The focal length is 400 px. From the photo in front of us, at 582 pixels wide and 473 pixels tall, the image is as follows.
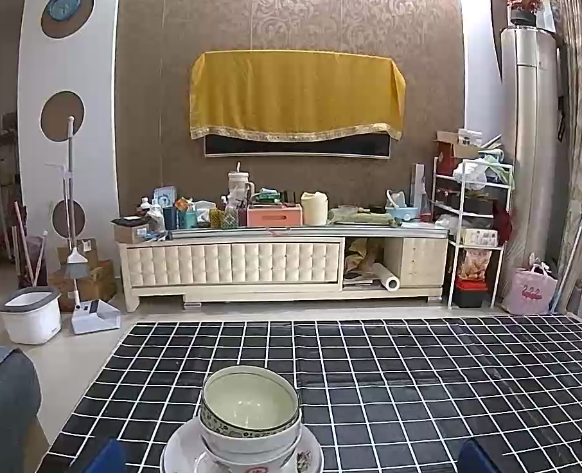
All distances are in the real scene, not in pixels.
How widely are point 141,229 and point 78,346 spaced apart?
62.5 cm

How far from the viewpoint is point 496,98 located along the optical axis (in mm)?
2151

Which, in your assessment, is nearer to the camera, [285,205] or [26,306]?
[26,306]

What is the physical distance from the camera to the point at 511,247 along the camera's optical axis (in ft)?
6.463

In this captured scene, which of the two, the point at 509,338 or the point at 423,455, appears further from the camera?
the point at 509,338

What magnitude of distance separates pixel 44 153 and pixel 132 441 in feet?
7.048

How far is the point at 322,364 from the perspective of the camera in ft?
2.144

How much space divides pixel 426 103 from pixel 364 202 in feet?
2.362

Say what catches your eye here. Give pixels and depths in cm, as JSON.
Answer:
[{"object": "TV cabinet", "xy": [284, 269], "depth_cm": 193.8}, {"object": "black checked cloth", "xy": [412, 404], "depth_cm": 53.1}]

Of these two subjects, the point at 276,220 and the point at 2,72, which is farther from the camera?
the point at 2,72

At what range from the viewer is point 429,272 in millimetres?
2026

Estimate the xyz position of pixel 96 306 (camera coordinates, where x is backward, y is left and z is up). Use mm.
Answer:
(-1754, 963, -308)

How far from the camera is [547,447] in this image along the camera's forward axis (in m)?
0.408

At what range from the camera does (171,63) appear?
199.7 cm

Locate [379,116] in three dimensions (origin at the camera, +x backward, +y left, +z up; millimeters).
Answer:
(-2065, -475, 676)

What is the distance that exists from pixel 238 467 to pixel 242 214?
1.590m

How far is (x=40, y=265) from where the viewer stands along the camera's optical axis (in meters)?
1.959

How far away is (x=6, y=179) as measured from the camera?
2.775m
